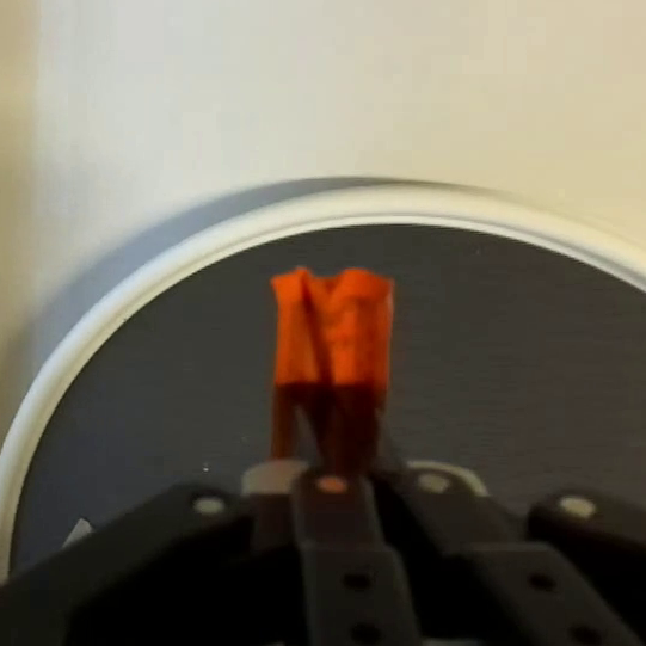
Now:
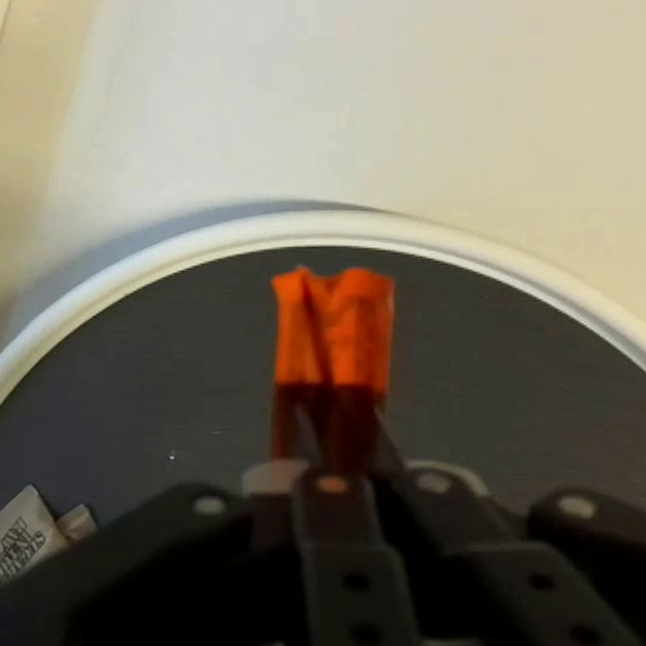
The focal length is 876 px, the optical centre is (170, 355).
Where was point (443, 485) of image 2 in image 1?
on the gripper
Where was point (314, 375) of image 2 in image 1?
on the gripper
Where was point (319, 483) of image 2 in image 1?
on the gripper
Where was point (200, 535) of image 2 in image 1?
on the gripper
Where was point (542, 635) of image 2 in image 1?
on the gripper
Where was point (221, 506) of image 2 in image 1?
on the gripper
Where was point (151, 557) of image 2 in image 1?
on the gripper
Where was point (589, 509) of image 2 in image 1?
on the gripper
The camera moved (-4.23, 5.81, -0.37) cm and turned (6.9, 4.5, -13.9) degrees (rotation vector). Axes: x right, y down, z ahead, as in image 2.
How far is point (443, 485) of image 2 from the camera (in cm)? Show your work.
Same point in image 1: it moves with the camera, so can't triangulate
Estimated depth ≈ 12.7 cm
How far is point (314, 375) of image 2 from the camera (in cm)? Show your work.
Same point in image 1: it moves with the camera, so can't triangulate
Estimated depth ≈ 16.2 cm
